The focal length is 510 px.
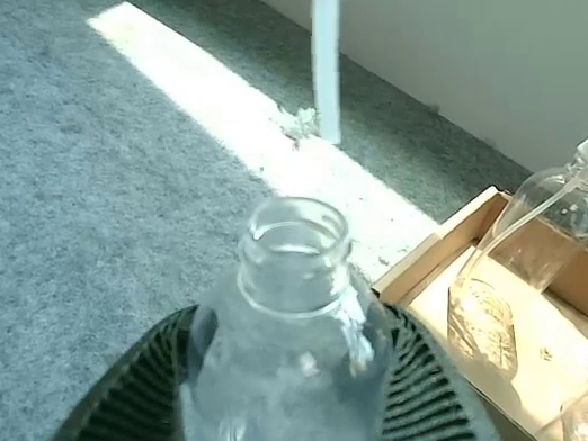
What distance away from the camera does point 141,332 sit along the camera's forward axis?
23.0cm

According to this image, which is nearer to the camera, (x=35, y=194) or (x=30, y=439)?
(x=30, y=439)

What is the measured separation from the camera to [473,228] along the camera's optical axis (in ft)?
1.079

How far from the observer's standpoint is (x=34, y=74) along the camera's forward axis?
36.0 centimetres

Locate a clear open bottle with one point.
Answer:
[292,285]

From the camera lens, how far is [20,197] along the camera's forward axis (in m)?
0.273

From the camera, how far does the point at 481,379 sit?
0.258 m

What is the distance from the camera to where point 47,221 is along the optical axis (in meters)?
0.265

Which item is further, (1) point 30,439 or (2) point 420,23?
(2) point 420,23

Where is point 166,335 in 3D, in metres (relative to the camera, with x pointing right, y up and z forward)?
(-0.027, -0.024, 0.107)

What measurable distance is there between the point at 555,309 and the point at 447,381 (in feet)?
0.857

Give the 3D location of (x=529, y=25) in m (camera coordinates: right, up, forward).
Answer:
(0.191, 0.158, 0.407)

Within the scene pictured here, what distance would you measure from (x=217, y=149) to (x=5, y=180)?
129mm

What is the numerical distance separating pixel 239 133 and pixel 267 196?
7.0 cm

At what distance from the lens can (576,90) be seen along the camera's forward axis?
40.1cm

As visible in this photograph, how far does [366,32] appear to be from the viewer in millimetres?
511

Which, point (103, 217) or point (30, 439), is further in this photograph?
point (103, 217)

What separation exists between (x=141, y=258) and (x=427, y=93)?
338mm
